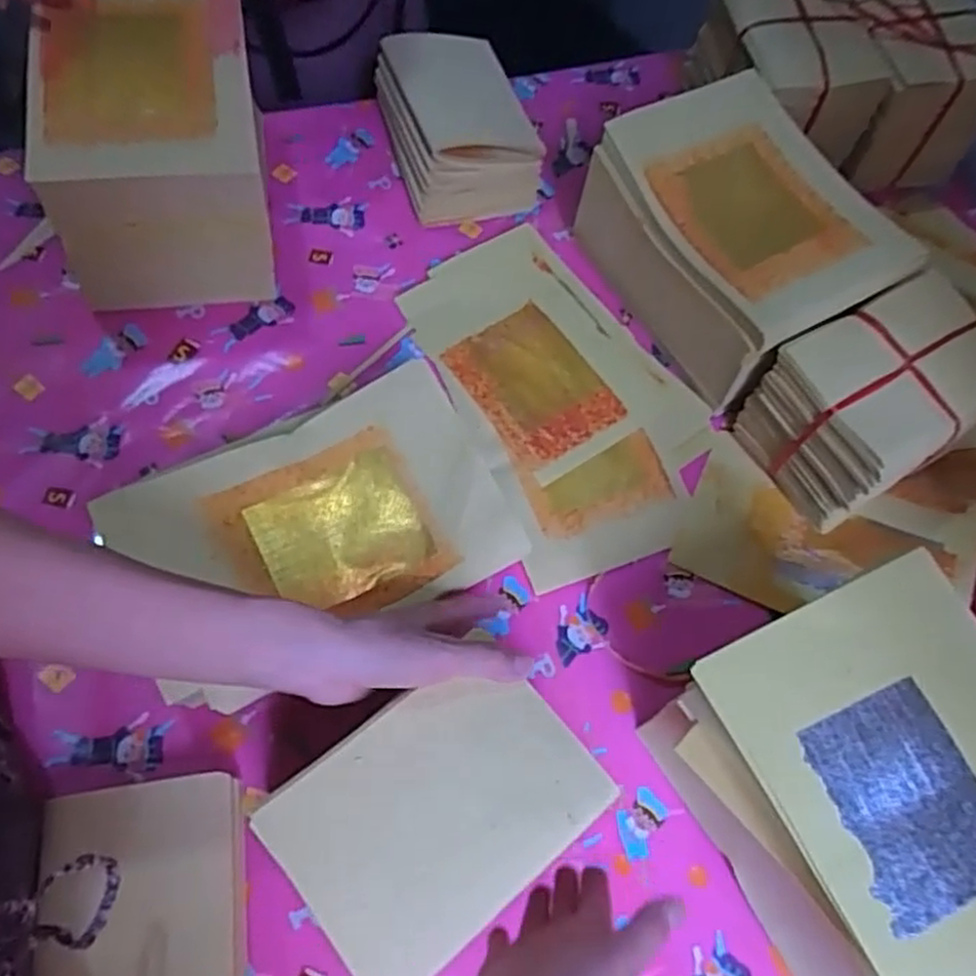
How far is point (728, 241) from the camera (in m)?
0.628
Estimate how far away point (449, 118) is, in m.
0.702
